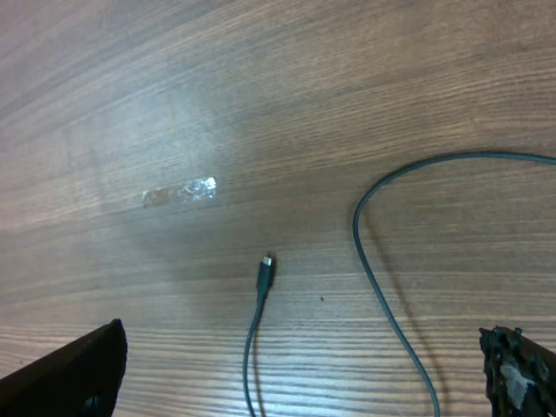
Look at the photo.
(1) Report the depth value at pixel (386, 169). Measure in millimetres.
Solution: 268 millimetres
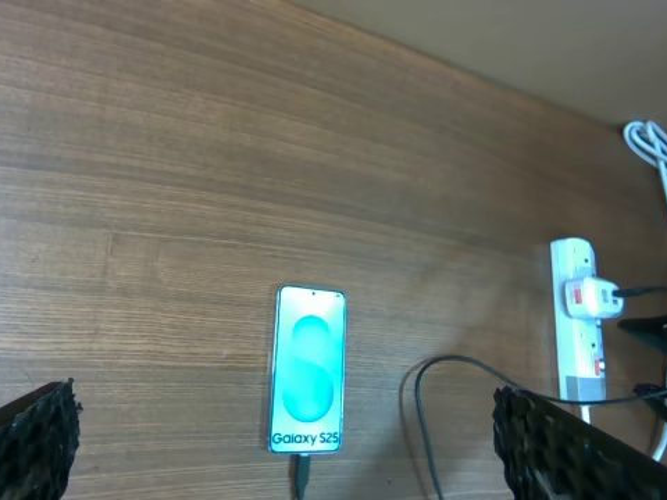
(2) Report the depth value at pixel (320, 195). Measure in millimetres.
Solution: 459 millimetres
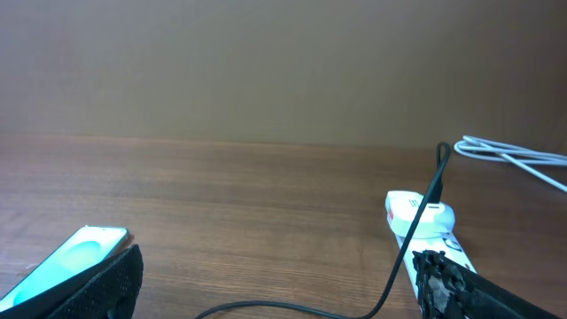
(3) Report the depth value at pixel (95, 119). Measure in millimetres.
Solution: 653 millimetres
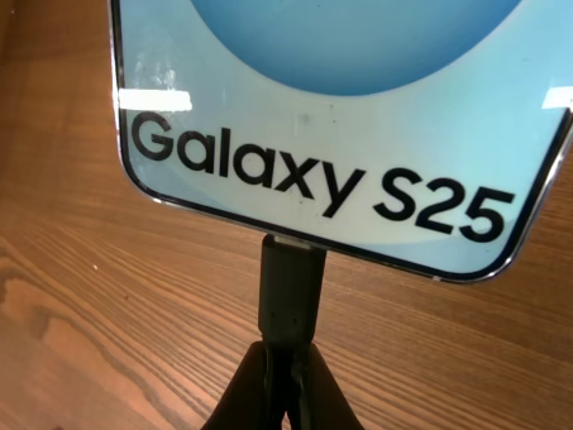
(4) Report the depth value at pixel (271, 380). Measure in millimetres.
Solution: 78 millimetres
